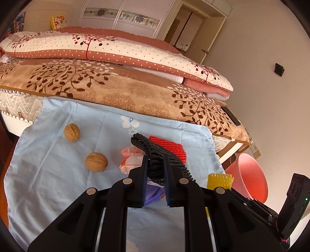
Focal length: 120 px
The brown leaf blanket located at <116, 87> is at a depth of 0.376 metres.
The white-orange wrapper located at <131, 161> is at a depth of 0.183 metres.
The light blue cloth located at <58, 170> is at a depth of 0.145 metres.
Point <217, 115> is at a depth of 0.533 metres.
